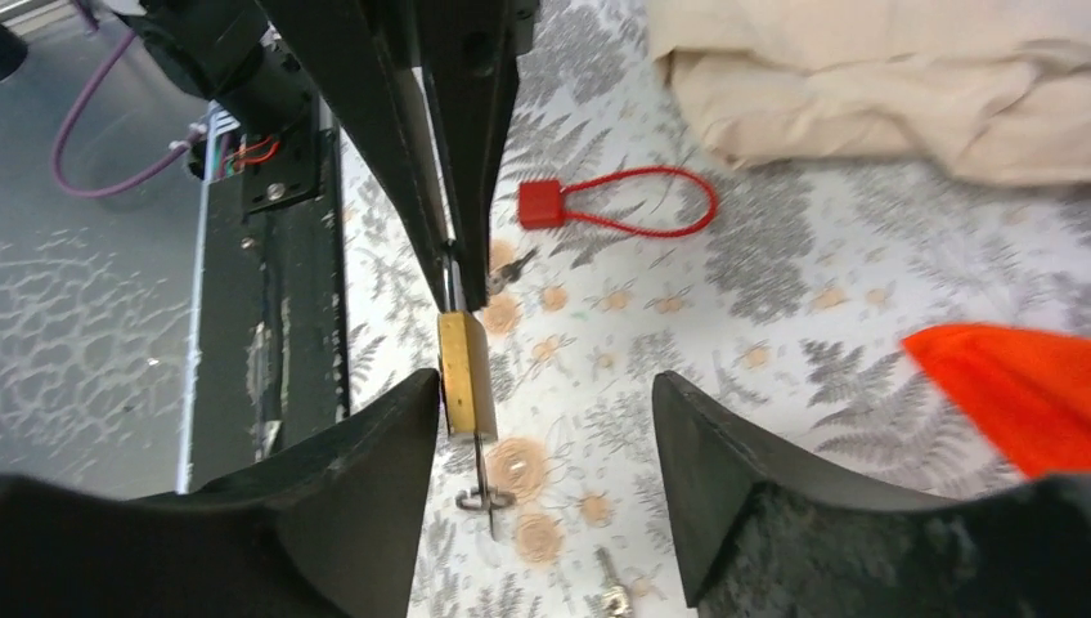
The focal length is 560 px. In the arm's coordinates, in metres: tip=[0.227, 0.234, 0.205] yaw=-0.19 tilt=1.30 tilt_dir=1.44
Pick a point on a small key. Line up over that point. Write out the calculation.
Small key: pixel (615, 591)
Spot straight below the gripper: (625, 481)
Error right in the image ~ -0.009 m
Error up in the image ~ -0.059 m
Image right, in the arm's axes = (cos(yaw), sin(yaw)) = (cos(-0.19), sin(-0.19)) = (0.982, -0.189)
Image up, in the arm's axes = (-sin(yaw), cos(yaw)) = (0.189, 0.982)
Move = error right * image right + error up * image up = -0.009 * (0.982, -0.189) + (-0.059) * (0.189, 0.982) = (-0.020, -0.056) m
Goal = tip + move = (0.227, 0.234) + (-0.020, -0.056) = (0.207, 0.178) m
Length of the move = sqrt((-0.020)**2 + (-0.056)**2) = 0.059 m
Lined up to begin with (within 0.02 m)? 0.059 >= 0.02, so no
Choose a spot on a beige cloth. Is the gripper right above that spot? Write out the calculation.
Beige cloth: pixel (948, 80)
Spot straight below the gripper: (625, 481)
Error right in the image ~ 0.207 m
Error up in the image ~ 0.210 m
Image right, in the arm's axes = (cos(yaw), sin(yaw)) = (cos(-0.19), sin(-0.19)) = (0.982, -0.189)
Image up, in the arm's axes = (-sin(yaw), cos(yaw)) = (0.189, 0.982)
Move = error right * image right + error up * image up = 0.207 * (0.982, -0.189) + 0.210 * (0.189, 0.982) = (0.243, 0.167) m
Goal = tip + move = (0.227, 0.234) + (0.243, 0.167) = (0.470, 0.401) m
Length of the move = sqrt(0.243**2 + 0.167**2) = 0.295 m
Lined up (within 0.02 m)? 0.295 >= 0.02, so no
